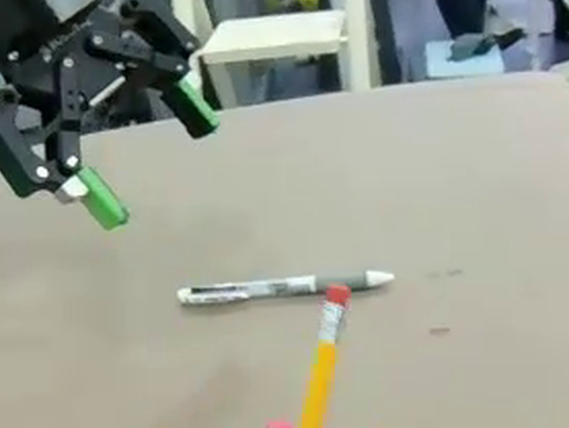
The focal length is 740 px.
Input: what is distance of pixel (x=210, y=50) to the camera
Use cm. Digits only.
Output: 152.5
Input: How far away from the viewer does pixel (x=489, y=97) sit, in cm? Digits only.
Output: 67.9
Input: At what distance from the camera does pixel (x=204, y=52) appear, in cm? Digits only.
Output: 151.7
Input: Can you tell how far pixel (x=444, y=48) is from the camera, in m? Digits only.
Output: 1.885
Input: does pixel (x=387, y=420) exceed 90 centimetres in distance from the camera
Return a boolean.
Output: False
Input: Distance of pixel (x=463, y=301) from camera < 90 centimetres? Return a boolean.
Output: True
